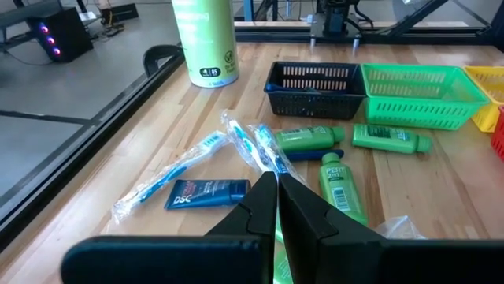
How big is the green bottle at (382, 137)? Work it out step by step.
Physical size ≈ 10.0 cm
Edges: (353, 133), (431, 145)
Size in pixels = √((431 - 353)² + (145 - 133)²) = 79 px
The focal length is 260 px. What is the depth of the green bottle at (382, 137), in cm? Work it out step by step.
Distance from the camera = focal length × physical size / size in pixels = 260 × 10.0 / 79 = 32.9 cm
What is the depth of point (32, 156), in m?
1.75
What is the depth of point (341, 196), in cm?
27.3
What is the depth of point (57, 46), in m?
2.92
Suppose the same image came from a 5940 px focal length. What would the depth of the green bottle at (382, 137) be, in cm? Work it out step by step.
Distance from the camera = focal length × physical size / size in pixels = 5940 × 10.0 / 79 = 751.9 cm
